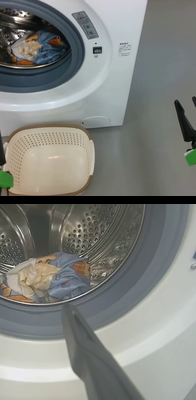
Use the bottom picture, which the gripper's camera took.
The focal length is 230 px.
**Question:** What's the distance from my viewpoint to the spot at (x=159, y=277)?
**Answer:** The depth is 12.6 in.

**Question:** Work out how far the spot at (x=160, y=335) is from the camera's viewpoint.
**Answer:** Somewhere near 14.8 in.

**Question:** Find out if the spot at (x=12, y=246) is farther than 30 in from the camera
**Answer:** no

**Question:** In three-dimensional space, how far apart are the spot at (x=168, y=309) and the spot at (x=26, y=244)?
**Answer:** My estimate is 14.0 in.

**Question:** More than 20 in between the camera and the spot at (x=8, y=336)?
**Answer:** no

**Question:** Estimate the distance that separates the spot at (x=8, y=336) and the spot at (x=12, y=246).
**Answer:** They're about 11.1 in apart.

**Question:** Which lies at the greater depth: the spot at (x=168, y=309) or the spot at (x=26, y=244)?
**Answer:** The spot at (x=26, y=244) sits farther back.

